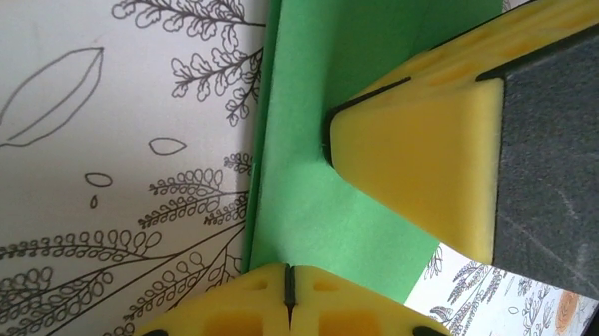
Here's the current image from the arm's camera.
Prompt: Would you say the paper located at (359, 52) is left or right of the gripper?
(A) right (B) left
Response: A

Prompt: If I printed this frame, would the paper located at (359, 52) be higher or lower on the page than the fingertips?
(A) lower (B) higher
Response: B

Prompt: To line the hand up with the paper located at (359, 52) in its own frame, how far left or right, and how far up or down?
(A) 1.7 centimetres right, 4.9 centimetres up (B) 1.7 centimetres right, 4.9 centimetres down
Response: A

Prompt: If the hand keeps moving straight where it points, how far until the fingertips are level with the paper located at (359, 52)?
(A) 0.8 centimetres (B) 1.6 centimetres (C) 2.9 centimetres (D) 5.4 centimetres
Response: C

